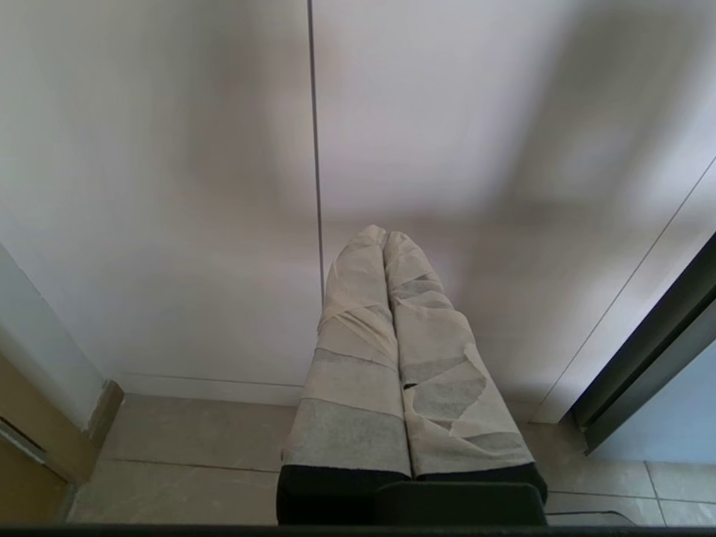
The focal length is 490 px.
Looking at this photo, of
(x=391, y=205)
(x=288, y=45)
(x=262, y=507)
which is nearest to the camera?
(x=288, y=45)

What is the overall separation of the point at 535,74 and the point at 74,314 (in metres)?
0.812

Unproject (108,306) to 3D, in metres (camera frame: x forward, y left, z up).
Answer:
(0.815, 0.430, -0.065)

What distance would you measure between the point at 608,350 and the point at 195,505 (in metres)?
0.884

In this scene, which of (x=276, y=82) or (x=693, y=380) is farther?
(x=693, y=380)

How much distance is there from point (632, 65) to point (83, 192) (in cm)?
64.2

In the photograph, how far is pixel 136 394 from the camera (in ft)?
3.708

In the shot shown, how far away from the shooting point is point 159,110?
0.519 m

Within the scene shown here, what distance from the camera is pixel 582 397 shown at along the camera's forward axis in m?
1.061

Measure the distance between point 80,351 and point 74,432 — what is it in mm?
163

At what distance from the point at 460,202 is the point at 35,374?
73.9 cm

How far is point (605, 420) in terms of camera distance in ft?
3.280

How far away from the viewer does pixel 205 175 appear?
59.0cm

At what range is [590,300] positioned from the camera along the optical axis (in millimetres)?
755

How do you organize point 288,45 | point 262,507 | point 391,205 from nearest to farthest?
point 288,45 → point 391,205 → point 262,507

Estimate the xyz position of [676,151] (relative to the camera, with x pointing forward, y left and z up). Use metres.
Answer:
(0.546, -0.351, 0.129)

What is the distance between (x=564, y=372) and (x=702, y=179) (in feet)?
1.570

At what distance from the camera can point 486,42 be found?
0.459 meters

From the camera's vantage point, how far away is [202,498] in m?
1.022

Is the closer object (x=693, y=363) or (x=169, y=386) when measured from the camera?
(x=693, y=363)

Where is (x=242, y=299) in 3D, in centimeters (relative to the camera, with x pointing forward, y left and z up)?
(79.2, 19.0, -5.1)

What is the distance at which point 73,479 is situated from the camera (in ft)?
3.214
